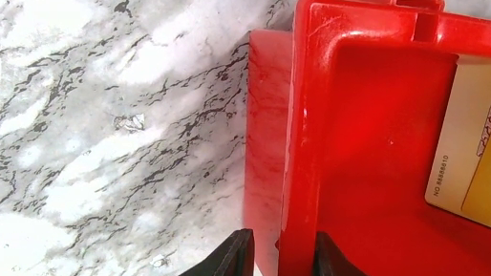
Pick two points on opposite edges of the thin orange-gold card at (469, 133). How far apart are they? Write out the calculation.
True size ≈ 2.5 cm
Edges: (443, 124), (487, 140)
Size in pixels = sqrt((487 - 443)^2 + (140 - 124)^2) = 47 px
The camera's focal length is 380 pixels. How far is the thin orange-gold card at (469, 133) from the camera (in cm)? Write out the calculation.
Depth = focal length * true size / size in pixels = 380 * 2.5 / 47 = 20.2 cm
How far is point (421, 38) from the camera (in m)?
0.10
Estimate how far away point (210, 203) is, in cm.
18.1
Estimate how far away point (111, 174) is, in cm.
15.8
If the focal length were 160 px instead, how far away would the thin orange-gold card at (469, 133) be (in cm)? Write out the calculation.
Depth = focal length * true size / size in pixels = 160 * 2.5 / 47 = 8.5 cm
